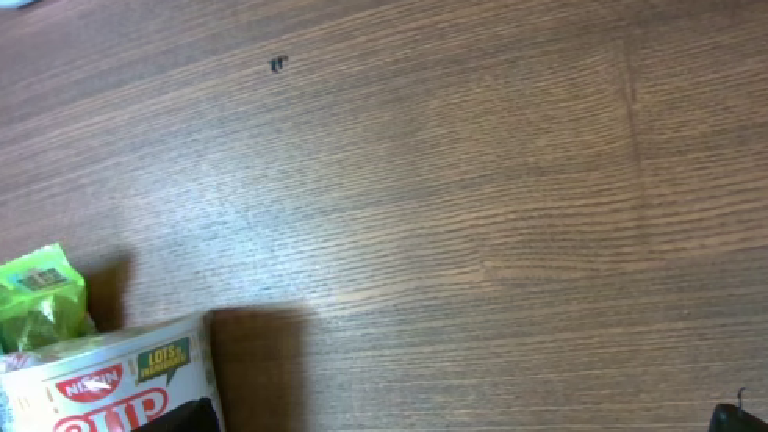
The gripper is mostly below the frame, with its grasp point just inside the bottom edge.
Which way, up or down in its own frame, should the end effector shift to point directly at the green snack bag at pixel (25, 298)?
down
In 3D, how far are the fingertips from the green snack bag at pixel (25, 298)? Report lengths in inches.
11.3
